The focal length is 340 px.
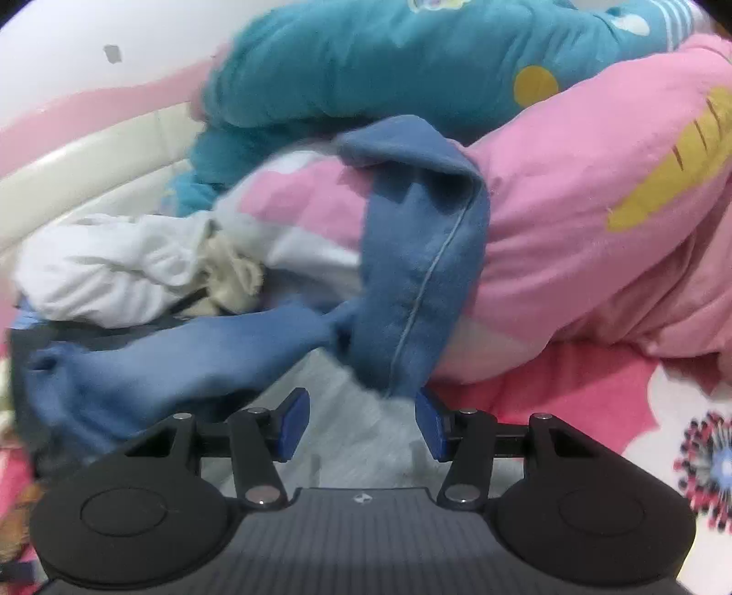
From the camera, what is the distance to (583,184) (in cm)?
15.4

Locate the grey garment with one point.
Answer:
(352, 440)

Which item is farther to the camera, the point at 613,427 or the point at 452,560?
the point at 613,427

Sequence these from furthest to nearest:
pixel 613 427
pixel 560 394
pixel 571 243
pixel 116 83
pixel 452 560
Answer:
pixel 116 83
pixel 560 394
pixel 613 427
pixel 571 243
pixel 452 560

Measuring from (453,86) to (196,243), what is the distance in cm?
39.2

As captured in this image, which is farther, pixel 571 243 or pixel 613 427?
pixel 613 427

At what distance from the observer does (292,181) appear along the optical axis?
0.933 ft

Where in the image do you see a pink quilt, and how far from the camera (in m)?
(595, 206), 0.157 m

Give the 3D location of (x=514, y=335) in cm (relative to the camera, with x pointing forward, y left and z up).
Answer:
(22.4, -10.7, -1.7)

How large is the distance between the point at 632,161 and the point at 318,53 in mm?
322

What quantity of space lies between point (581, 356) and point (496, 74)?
29.8 cm

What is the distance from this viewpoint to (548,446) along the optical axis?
0.069m

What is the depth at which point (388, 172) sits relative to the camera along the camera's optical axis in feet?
0.661

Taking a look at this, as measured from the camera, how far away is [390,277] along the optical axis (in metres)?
0.195

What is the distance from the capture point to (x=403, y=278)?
190mm

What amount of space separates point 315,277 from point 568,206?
0.616ft

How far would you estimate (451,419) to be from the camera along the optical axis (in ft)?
0.309

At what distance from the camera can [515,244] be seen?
0.175m

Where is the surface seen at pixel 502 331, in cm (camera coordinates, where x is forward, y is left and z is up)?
(21.9, -9.5, -1.4)
